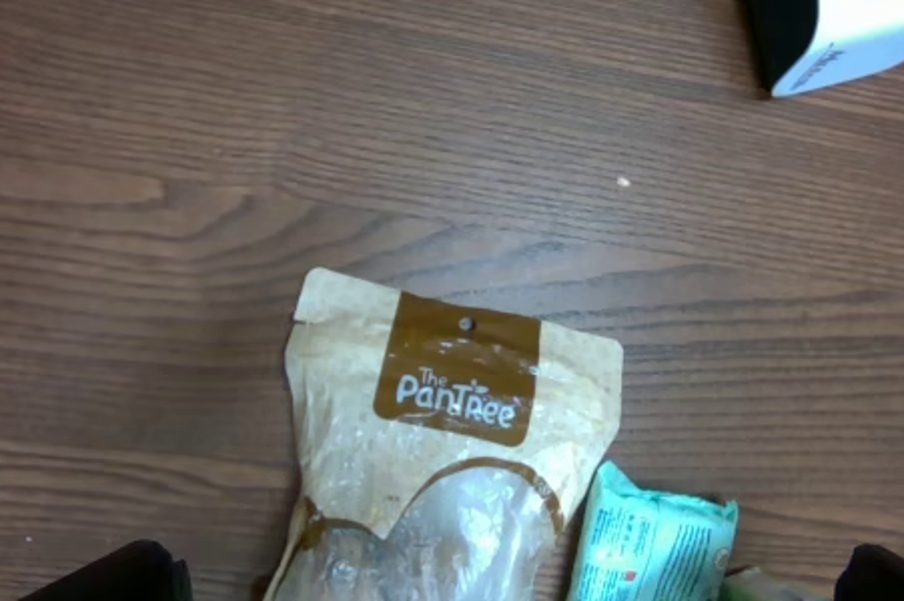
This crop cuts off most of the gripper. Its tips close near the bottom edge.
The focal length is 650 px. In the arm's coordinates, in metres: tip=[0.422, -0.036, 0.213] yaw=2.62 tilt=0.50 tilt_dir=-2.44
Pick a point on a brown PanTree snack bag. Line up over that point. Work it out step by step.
Brown PanTree snack bag: pixel (456, 399)
Spot straight below the gripper: (408, 435)
Error right in the image: about 0.021 m
Error up in the image: about 0.014 m
Image right, in the arm's axes = (cos(yaw), sin(yaw)) = (cos(2.62), sin(2.62)) = (-0.867, 0.498)
Image up, in the arm's axes = (-sin(yaw), cos(yaw)) = (-0.498, -0.867)
Move = error right * image right + error up * image up = 0.021 * (-0.867, 0.498) + 0.014 * (-0.498, -0.867) = (-0.025, -0.002) m
New position = tip + move = (0.422, -0.036) + (-0.025, -0.002) = (0.397, -0.038) m
Distance to move = sqrt((-0.025)^2 + (-0.002)^2) = 0.025 m
Lined up already (within 0.02 m)? 0.025 >= 0.02, so no
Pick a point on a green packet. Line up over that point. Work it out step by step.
Green packet: pixel (656, 541)
Spot straight below the gripper: (408, 435)
Error right in the image: about 0.115 m
Error up in the image: about -0.052 m
Image right, in the arm's axes = (cos(yaw), sin(yaw)) = (cos(2.62), sin(2.62)) = (-0.867, 0.498)
Image up, in the arm's axes = (-sin(yaw), cos(yaw)) = (-0.498, -0.867)
Move = error right * image right + error up * image up = 0.115 * (-0.867, 0.498) + (-0.052) * (-0.498, -0.867) = (-0.074, 0.102) m
New position = tip + move = (0.422, -0.036) + (-0.074, 0.102) = (0.348, 0.066) m
Distance to move = sqrt((-0.074)^2 + 0.102^2) = 0.126 m
Lined up already (within 0.02 m)? 0.126 >= 0.02, so no
